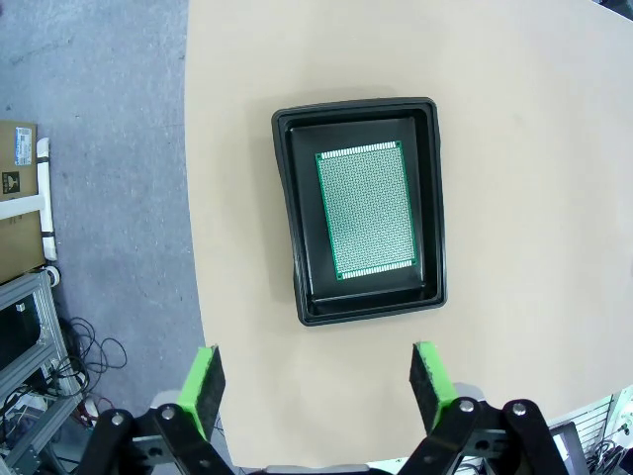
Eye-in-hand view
Q1. Need to know if pixel <42, 374> is further from the camera than pixel <540, 283>. (Y/N)
A1. Y

Q2. What's the z-distance of pixel <210, 337> from the camera? Reply in plain English.
A2. The depth is 13.7 inches.

Q3. Any idea how far pixel <496, 188> is from pixel <38, 360>? Reply in plain English.
A3. approx 59.3 inches

Q4. Report the depth value at pixel <496, 188>. Reply in plain English.
A4. About 12.9 inches.

Q5. Which one is deeper in the image, pixel <279, 73> or pixel <38, 360>? Reply in plain English.
A5. That's pixel <38, 360>.

Q6. What's the 3D distance pixel <279, 73> to pixel <540, 283>? Reply in plain English.
A6. roughly 14.1 inches

Q7. Distance of pixel <544, 387> relative to pixel <210, 337>? Reply in plain English.
A7. I'd say 17.1 inches.

